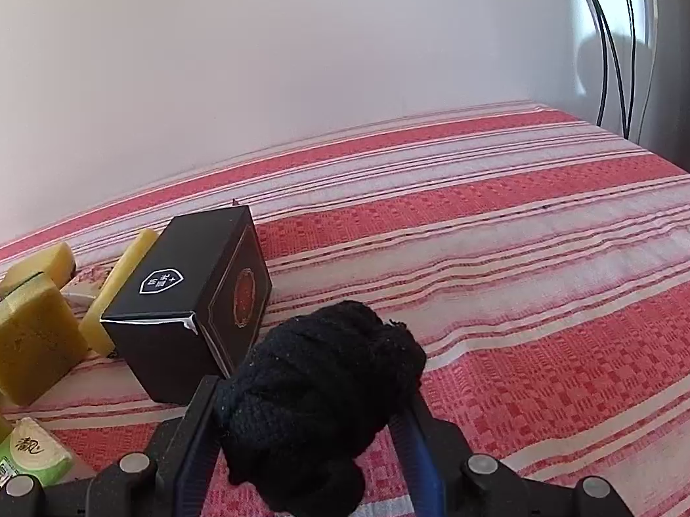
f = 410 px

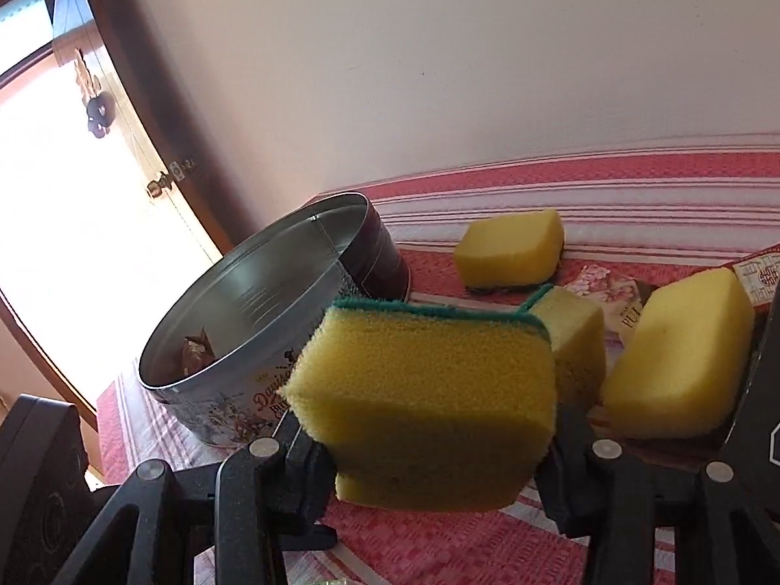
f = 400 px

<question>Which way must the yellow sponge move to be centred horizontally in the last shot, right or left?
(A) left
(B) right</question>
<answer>A</answer>
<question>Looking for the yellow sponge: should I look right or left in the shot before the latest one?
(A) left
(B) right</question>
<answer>A</answer>
